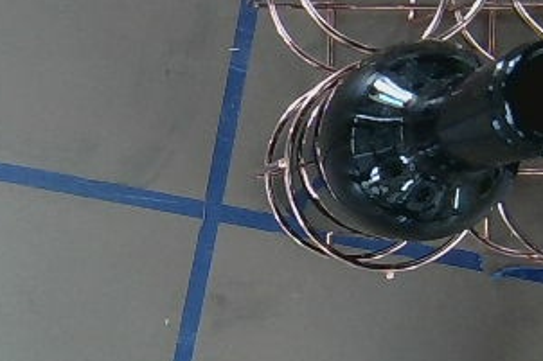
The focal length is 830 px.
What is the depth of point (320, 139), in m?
0.303
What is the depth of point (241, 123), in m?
0.447
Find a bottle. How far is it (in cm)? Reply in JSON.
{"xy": [427, 132], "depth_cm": 26.1}
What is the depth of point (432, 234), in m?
0.298
